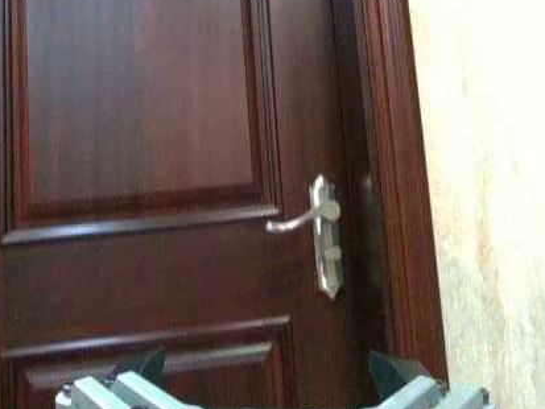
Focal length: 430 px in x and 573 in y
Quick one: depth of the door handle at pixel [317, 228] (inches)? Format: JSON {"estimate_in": 27.6}
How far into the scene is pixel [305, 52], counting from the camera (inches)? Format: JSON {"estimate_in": 29.6}
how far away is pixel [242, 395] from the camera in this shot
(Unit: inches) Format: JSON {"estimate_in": 26.3}
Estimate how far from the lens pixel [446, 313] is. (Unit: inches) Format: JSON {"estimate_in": 24.6}
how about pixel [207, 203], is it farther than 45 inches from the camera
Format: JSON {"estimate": false}
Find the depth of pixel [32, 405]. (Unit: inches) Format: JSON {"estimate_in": 24.6}
